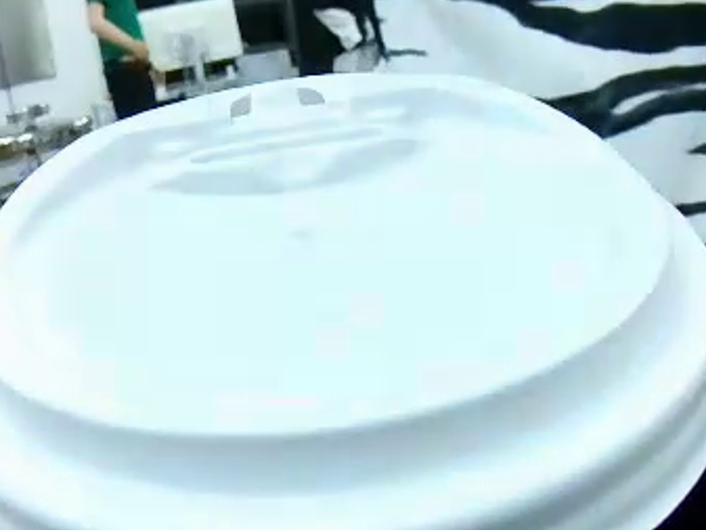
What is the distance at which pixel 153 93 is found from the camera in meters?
4.451

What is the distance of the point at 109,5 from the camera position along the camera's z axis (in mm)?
3915

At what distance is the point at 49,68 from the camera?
5.493 meters

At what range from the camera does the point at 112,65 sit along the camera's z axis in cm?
415.7
